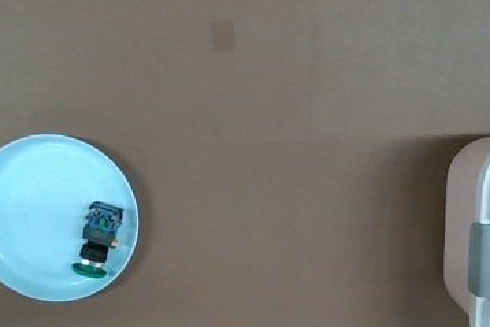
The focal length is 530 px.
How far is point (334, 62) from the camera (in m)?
0.565
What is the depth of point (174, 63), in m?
0.562
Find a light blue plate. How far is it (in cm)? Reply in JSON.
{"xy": [34, 188], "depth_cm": 58.1}
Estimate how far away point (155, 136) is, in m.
0.577
